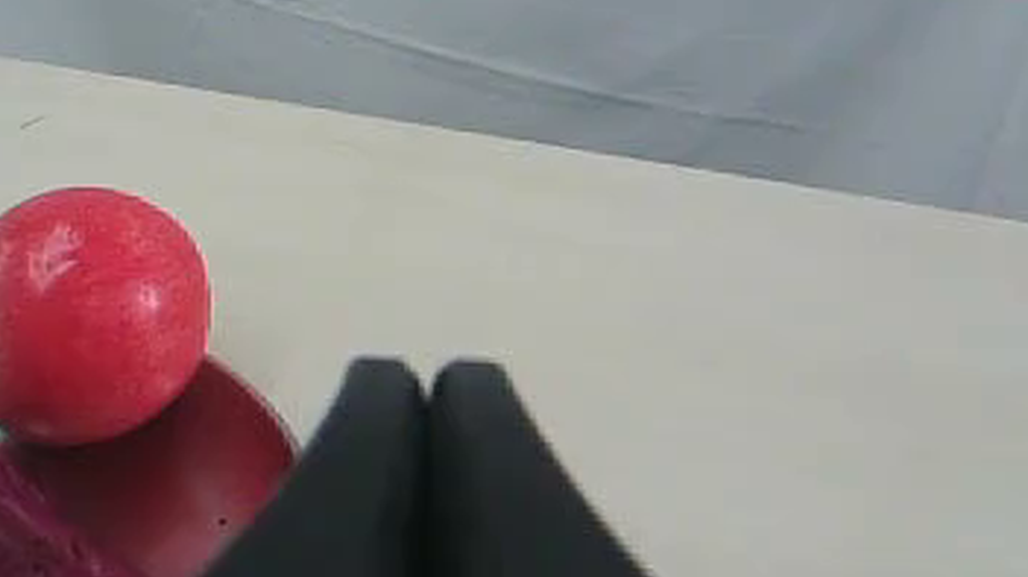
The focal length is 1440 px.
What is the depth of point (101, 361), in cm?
43.8
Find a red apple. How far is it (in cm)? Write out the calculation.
Location: (86, 300)
Edges: (50, 195), (116, 435)
Size in the image = √((116 - 50)² + (435 - 195)²) = 249 px
Physical size ≈ 7.9 cm
Depth = focal length × physical size / size in the image = 1440 × 7.9 / 249 = 45.7 cm
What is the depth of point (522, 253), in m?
0.611
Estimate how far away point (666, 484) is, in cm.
46.8
